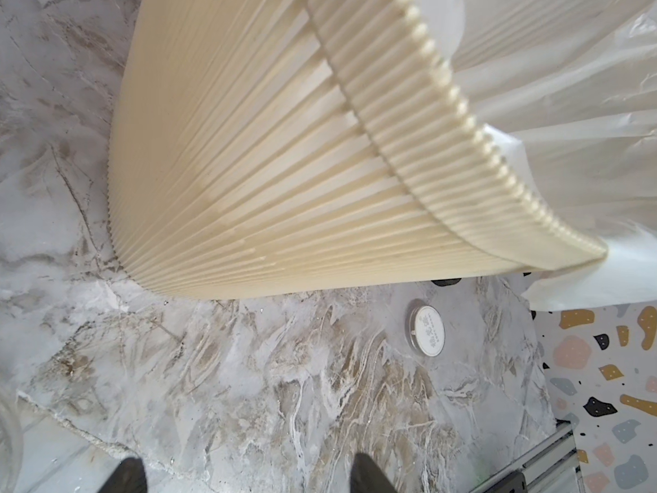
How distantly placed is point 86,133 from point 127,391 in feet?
0.69

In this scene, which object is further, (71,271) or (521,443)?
(521,443)

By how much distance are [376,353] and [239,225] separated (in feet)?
1.24

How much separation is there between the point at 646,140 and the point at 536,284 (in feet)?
0.49

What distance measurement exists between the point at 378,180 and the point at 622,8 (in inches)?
9.49

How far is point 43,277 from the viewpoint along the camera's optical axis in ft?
0.84

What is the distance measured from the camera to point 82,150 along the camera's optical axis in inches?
11.59

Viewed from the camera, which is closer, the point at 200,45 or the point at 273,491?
the point at 200,45

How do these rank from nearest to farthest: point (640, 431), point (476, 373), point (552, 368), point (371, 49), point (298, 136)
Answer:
1. point (371, 49)
2. point (298, 136)
3. point (476, 373)
4. point (640, 431)
5. point (552, 368)

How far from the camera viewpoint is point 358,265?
14.8 centimetres

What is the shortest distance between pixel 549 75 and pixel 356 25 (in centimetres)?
23.8

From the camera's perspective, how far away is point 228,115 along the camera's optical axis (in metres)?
0.12

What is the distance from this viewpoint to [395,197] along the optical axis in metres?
0.10

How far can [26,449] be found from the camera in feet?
0.75

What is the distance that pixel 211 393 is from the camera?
33.3 cm

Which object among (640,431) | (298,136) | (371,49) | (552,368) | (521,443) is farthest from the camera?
(552,368)

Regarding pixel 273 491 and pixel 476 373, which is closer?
pixel 273 491

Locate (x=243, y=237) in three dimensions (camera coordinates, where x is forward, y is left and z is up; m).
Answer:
(0.154, 0.036, 0.003)

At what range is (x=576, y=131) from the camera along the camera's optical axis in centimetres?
25.9

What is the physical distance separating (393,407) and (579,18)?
0.39 metres

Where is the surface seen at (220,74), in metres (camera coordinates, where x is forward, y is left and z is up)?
(0.117, 0.035, 0.051)

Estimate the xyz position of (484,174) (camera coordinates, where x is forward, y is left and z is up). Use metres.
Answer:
(0.085, -0.030, 0.013)

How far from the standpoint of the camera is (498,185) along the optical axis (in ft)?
0.28
